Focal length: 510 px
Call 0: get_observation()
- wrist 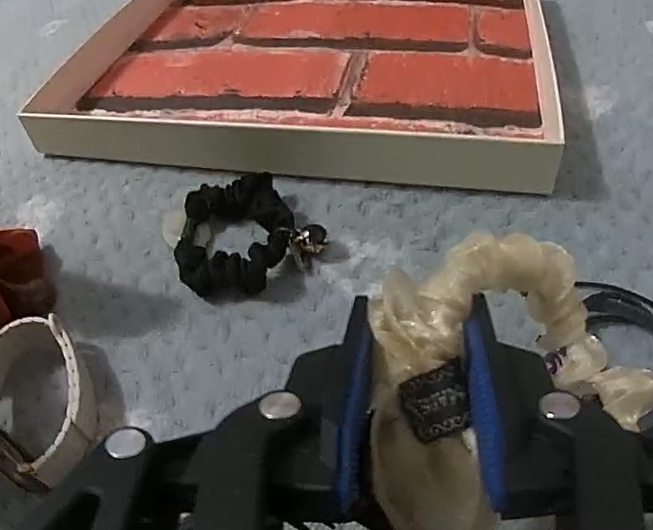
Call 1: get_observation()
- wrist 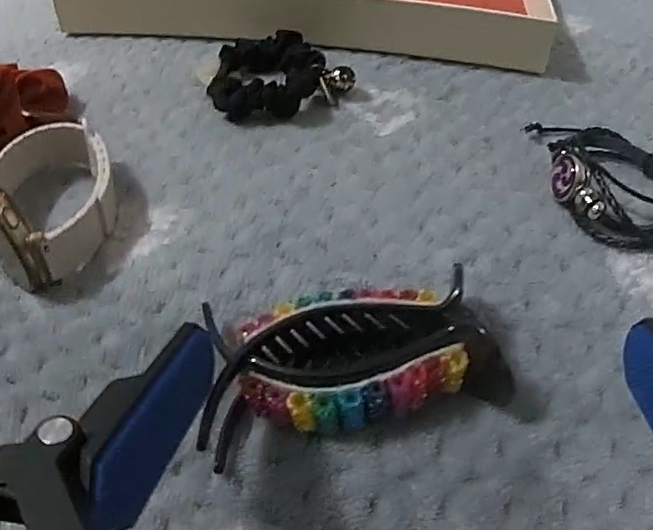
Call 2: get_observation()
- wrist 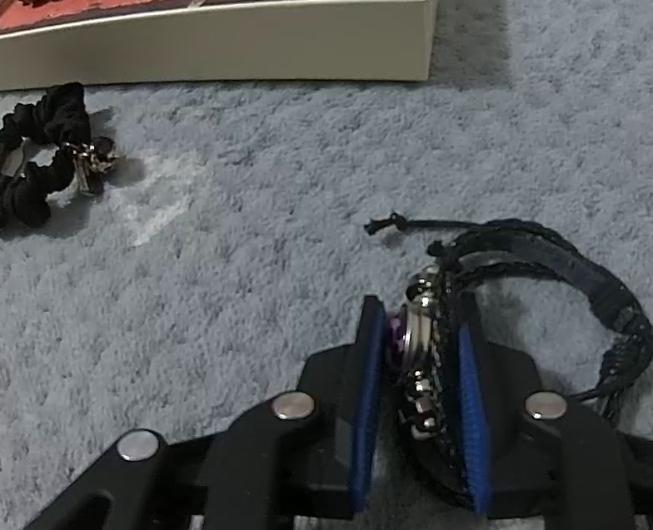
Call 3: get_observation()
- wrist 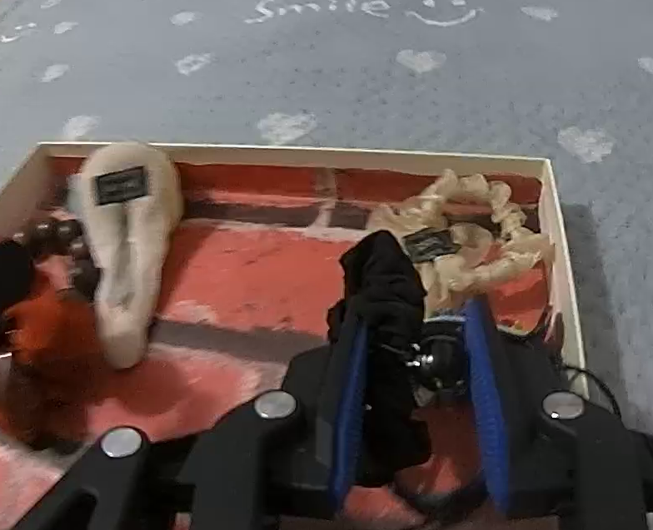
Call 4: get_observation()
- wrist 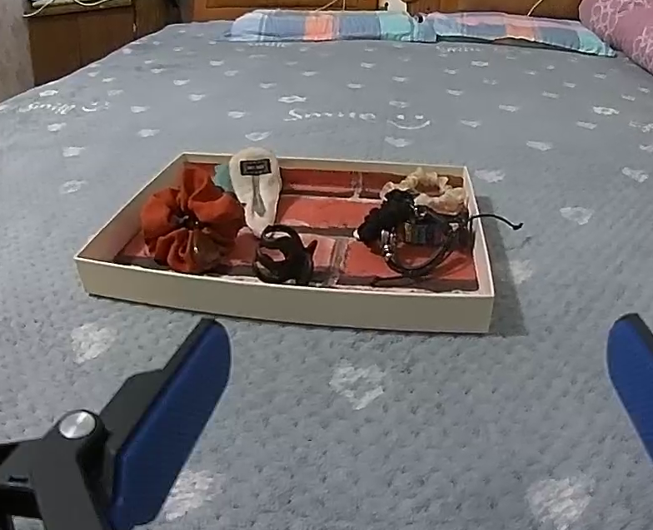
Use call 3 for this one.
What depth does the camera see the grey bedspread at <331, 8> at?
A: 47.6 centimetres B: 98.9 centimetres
A: 47.6 centimetres

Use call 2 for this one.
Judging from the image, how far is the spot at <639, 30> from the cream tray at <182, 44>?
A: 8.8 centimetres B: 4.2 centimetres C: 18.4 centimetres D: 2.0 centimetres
C: 18.4 centimetres

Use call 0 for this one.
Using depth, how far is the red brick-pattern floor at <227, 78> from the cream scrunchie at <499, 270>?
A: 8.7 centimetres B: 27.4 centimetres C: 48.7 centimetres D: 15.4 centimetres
B: 27.4 centimetres

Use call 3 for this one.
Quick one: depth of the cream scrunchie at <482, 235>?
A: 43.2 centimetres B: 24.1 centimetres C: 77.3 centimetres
B: 24.1 centimetres

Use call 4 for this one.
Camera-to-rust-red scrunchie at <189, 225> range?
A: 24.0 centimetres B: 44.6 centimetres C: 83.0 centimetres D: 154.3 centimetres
B: 44.6 centimetres

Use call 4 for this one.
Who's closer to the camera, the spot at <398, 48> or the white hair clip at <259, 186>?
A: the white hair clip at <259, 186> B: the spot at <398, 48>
A: the white hair clip at <259, 186>

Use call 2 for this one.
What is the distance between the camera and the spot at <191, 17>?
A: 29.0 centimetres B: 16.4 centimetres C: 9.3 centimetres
B: 16.4 centimetres

